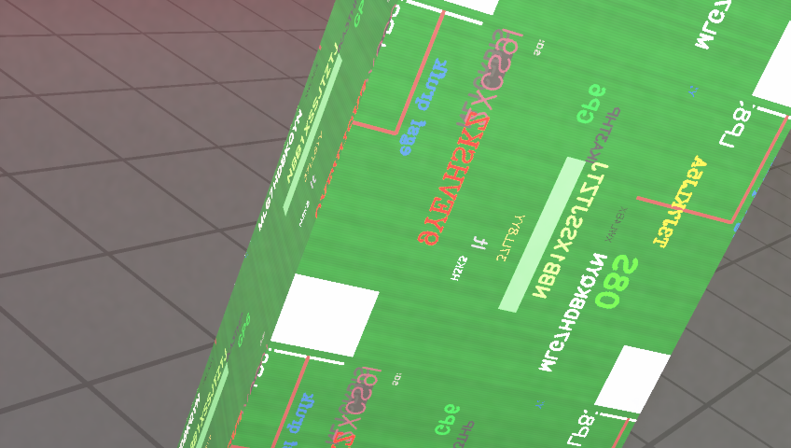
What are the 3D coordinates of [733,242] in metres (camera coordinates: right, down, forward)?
(0.176, 0.009, 0.654)

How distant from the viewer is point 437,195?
246mm

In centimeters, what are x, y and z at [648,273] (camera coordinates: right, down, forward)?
(5.4, 1.0, 26.6)

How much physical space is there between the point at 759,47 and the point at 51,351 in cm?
21.1

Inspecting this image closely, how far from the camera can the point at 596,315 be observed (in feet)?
0.880

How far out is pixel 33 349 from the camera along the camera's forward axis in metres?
0.350

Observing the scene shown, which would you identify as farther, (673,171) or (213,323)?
(213,323)

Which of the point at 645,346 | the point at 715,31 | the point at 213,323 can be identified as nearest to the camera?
the point at 715,31

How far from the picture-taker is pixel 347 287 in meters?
0.252

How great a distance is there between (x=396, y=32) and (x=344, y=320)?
62mm

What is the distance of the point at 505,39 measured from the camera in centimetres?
23.3

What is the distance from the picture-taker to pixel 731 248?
64.3 cm

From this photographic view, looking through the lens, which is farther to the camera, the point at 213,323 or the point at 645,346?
the point at 213,323

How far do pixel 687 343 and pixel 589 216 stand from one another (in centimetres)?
27.7

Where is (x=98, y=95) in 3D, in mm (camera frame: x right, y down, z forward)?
(-124, -54, 525)

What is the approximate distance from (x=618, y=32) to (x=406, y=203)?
0.052 meters

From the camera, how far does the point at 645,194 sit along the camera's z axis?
256 mm

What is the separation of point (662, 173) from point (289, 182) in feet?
0.256

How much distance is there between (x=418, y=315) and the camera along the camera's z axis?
0.259 meters

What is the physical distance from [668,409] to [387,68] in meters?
0.265

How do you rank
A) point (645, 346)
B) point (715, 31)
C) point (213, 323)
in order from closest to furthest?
point (715, 31)
point (645, 346)
point (213, 323)

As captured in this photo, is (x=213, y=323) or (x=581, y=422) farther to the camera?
(x=213, y=323)

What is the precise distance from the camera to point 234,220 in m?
0.466
